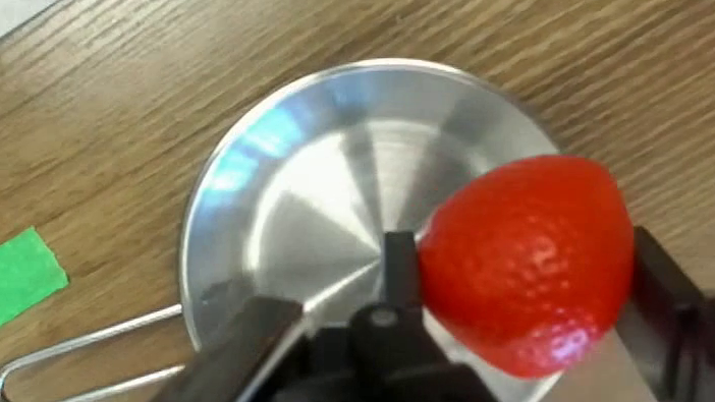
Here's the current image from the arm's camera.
### Depth estimate for the pan handle at x=84, y=359, please.
I'd estimate 11.4 inches.

### I want to know how far the spot at x=419, y=159 is from the camera.
10.7 inches.

### Is the spot at x=107, y=146 more distant from the camera than 20 inches?
No.

### I need to know: is the spot at x=411, y=123 over 7 inches from the camera?
Yes.

### What's the extra depth of the spot at x=124, y=339 beyond the spot at x=411, y=285?
5.8 inches more distance.

### What depth does the camera see the spot at x=220, y=271 at?
Maybe 10.7 inches.

### Tell me the distance from the viewpoint to the spot at x=333, y=377.
Looks like 4.6 inches.

